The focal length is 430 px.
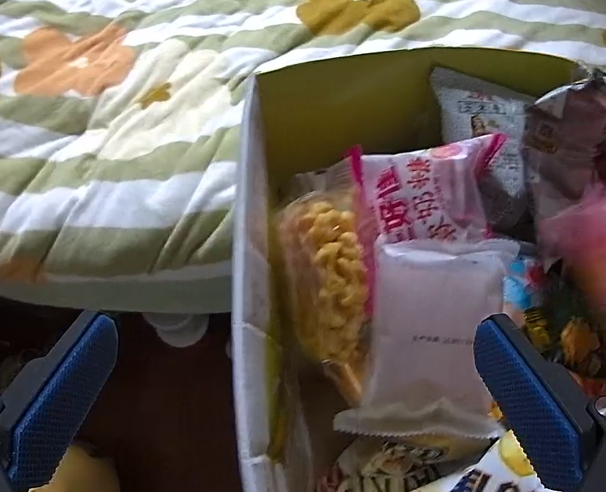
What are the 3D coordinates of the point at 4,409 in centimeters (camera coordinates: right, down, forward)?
(-6.1, 3.6, 6.8)

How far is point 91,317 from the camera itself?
0.102 metres

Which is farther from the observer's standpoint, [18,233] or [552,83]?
[18,233]

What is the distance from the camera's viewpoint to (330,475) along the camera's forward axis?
24.1 cm

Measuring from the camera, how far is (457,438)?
0.602 feet

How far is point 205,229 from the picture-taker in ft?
1.732

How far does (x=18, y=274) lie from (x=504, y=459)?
24.92 inches

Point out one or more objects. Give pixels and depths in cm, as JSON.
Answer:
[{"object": "flowered green-striped quilt", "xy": [160, 49], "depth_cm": 68.1}, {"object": "pale pack", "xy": [425, 318], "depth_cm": 19.1}, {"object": "box", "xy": [253, 215], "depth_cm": 21.6}, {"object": "waffle pack", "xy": [329, 270], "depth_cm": 19.6}]

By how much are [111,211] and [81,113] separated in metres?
0.225

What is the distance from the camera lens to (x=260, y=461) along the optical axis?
6.55 inches

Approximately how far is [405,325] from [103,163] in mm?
527

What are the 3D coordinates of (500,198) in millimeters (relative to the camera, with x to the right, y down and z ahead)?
(127, -28, 250)

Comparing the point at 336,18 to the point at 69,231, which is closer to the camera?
the point at 69,231

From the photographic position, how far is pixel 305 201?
211 mm

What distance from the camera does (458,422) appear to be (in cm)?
18.1

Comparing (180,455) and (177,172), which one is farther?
(180,455)

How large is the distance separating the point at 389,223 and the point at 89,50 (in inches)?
29.42

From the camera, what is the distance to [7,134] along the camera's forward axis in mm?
553
